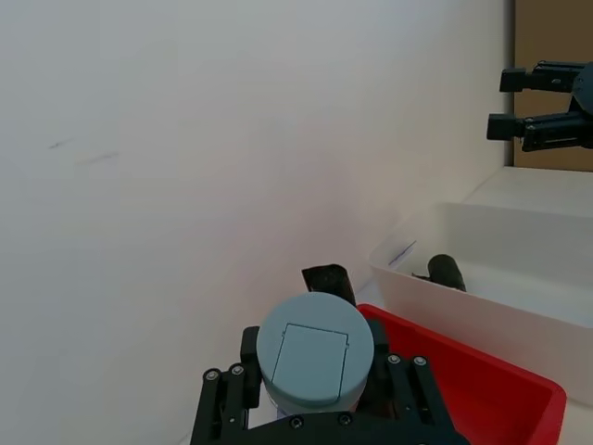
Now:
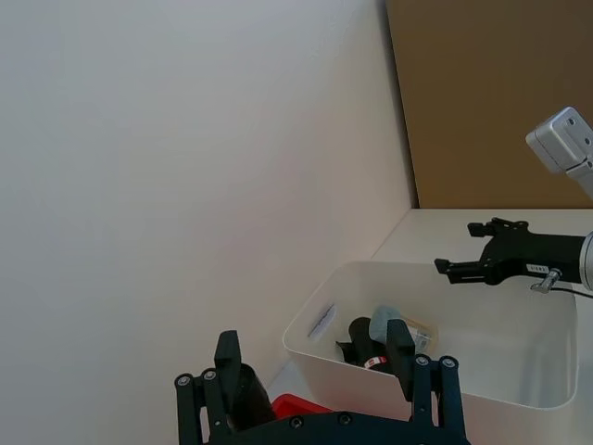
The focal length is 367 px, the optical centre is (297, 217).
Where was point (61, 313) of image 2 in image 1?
[197, 201]
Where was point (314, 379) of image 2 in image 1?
[392, 295]
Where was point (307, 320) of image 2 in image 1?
[389, 248]
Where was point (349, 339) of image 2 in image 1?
[427, 273]
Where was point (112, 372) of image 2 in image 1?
[228, 257]
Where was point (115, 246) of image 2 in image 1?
[239, 154]
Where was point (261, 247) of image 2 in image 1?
[354, 178]
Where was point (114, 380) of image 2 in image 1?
[229, 264]
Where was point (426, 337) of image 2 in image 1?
[503, 282]
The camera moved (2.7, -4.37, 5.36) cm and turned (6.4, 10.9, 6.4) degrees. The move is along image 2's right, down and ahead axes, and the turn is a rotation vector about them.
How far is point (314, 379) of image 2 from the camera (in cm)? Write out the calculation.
Same point in image 1: (392, 295)
Lens distortion: small
With the camera's turn undone = (392, 295) rotated by (-6.4, -10.9, -6.4) degrees = (332, 328)
Shift in y = 328 − 379 = -51 px
Pixels from centre = 328 − 217 = 111 px
Depth = (focal length × move down − pixels from centre × move ahead) ÷ shift = (367 × (-4.37) − 111 × 5.36) ÷ (-51) = (-1603.79 − 594.96) ÷ (-51) = -2198.75 ÷ (-51) = 43.1 cm
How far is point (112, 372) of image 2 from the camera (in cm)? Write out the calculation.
Same point in image 1: (228, 257)
Lens distortion: small
With the camera's turn undone = (228, 257) rotated by (-6.4, -10.9, -6.4) degrees = (158, 315)
Shift in y = 315 − 372 = -57 px
Pixels from centre = 315 − 217 = 98 px
Depth = (focal length × move down − pixels from centre × move ahead) ÷ shift = (367 × (-4.37) − 98 × 5.36) ÷ (-57) = (-1603.79 − 525.28) ÷ (-57) = -2129.07 ÷ (-57) = 37.4 cm
